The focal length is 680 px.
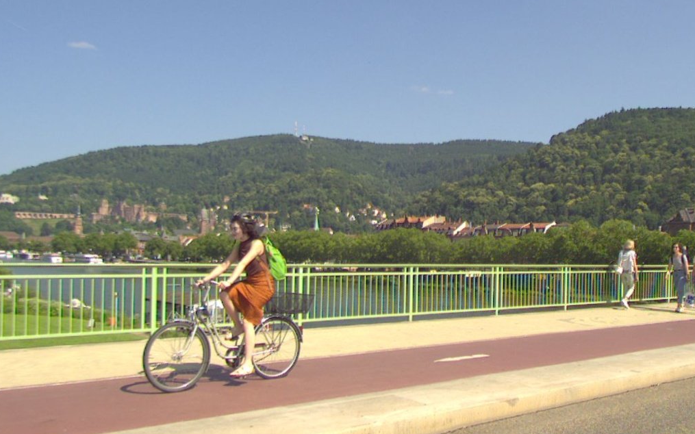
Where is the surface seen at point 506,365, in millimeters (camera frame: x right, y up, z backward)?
(1913, -1722, -7985)

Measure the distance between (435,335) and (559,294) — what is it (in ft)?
19.3

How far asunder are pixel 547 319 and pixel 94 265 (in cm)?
852

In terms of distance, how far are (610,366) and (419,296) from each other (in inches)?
204

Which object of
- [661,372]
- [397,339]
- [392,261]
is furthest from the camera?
[392,261]

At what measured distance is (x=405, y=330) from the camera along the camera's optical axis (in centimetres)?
1101

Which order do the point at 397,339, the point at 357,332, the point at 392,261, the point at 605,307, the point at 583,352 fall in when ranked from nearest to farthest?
1. the point at 583,352
2. the point at 397,339
3. the point at 357,332
4. the point at 392,261
5. the point at 605,307

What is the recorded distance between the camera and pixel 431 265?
1296 centimetres

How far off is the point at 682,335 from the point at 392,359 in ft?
19.5

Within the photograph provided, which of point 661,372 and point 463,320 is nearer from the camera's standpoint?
point 661,372

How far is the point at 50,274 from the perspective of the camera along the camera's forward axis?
355 inches

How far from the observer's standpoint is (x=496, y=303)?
14.1m

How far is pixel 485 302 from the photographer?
548 inches

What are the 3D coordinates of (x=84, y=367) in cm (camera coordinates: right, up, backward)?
(-286, -159, -761)

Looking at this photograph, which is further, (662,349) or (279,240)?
(662,349)

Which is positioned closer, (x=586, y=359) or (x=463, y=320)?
(x=586, y=359)

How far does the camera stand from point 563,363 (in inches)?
327

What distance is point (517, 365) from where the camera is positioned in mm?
8009

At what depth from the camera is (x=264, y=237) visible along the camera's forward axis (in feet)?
22.7

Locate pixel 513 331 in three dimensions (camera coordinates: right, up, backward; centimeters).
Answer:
(281, -187, -1127)

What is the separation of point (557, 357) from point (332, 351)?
295 centimetres

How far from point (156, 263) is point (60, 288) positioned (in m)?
1.28

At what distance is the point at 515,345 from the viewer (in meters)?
9.76
